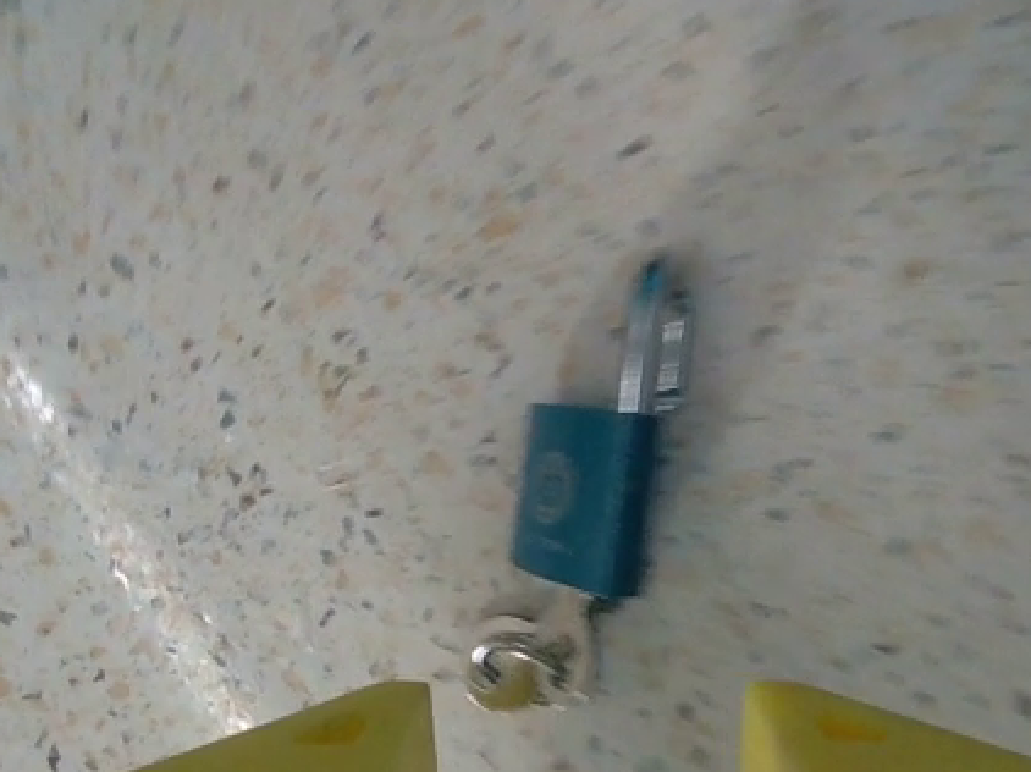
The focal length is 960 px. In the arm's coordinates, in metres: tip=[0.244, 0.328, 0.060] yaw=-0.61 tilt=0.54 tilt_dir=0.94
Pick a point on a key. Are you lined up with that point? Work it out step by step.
Key: pixel (521, 663)
Where the gripper would land: (581, 630)
Error right in the image ~ -0.010 m
Error up in the image ~ -0.005 m
Image right, in the arm's axes = (cos(yaw), sin(yaw)) = (cos(-0.61), sin(-0.61)) = (0.820, -0.573)
Image up, in the arm's axes = (-sin(yaw), cos(yaw)) = (0.573, 0.820)
Move = error right * image right + error up * image up = -0.010 * (0.820, -0.573) + (-0.005) * (0.573, 0.820) = (-0.011, 0.002) m
New position = tip + move = (0.244, 0.328) + (-0.011, 0.002) = (0.233, 0.330) m
Length of the move = sqrt((-0.011)**2 + 0.002**2) = 0.011 m
Lined up (within 0.02 m)? 0.011 < 0.02, so yes
